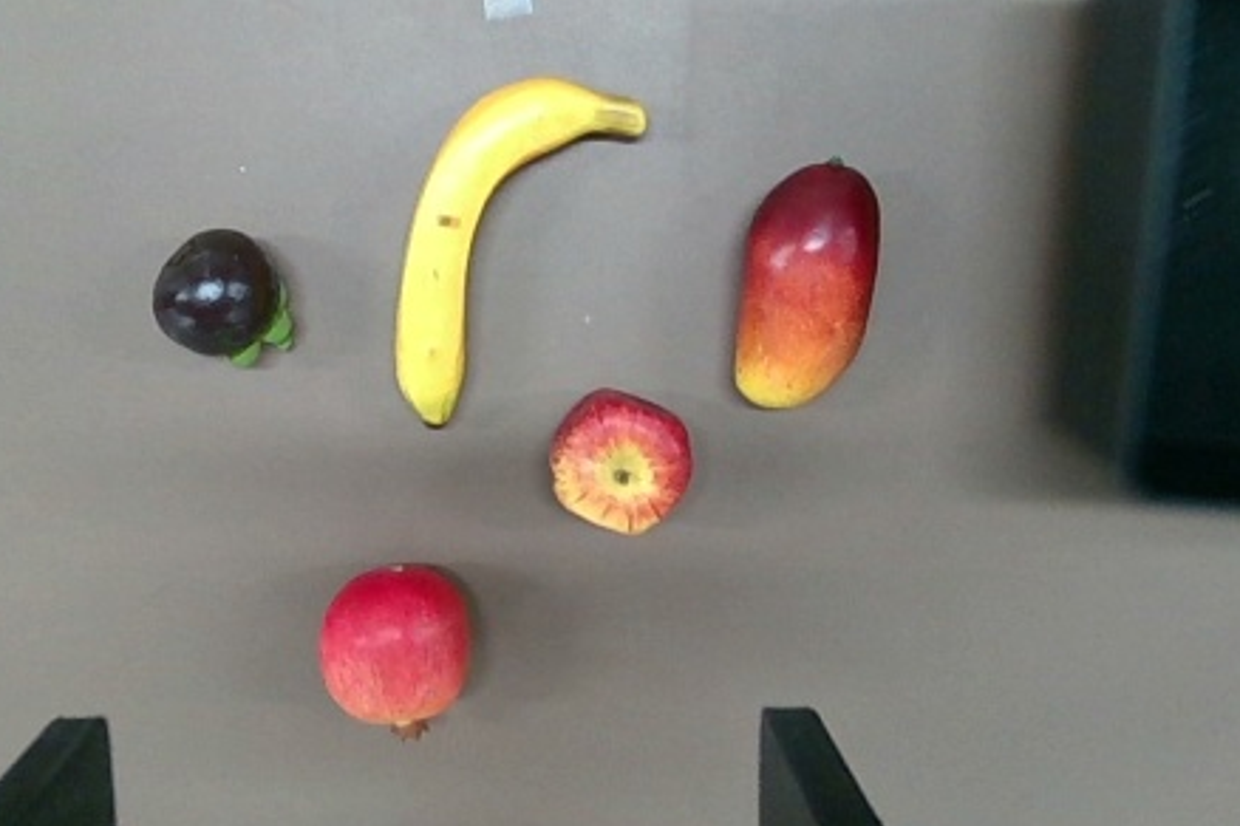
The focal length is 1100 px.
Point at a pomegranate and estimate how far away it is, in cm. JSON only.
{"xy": [397, 646], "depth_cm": 52.6}
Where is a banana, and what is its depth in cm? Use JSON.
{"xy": [462, 233], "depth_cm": 53.2}
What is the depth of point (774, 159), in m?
0.555
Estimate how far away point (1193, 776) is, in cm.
58.6
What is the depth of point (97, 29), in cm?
55.8
